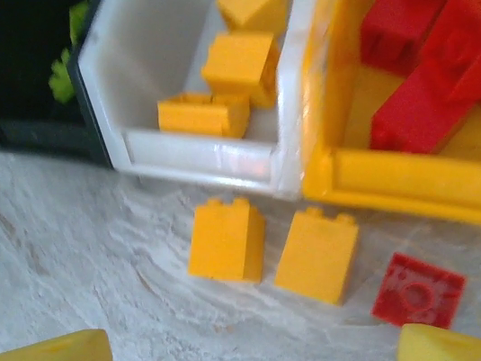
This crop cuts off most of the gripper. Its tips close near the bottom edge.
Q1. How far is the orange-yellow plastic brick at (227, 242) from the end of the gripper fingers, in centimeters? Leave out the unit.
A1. 9.2

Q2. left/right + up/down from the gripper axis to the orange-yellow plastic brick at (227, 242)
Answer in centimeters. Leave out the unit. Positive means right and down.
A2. (-1.2, 2.1)

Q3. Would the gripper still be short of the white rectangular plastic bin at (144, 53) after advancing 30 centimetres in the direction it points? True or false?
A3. false

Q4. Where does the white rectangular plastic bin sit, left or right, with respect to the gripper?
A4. left

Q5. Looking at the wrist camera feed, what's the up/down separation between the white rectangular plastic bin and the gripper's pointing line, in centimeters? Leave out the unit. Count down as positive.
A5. -6.8

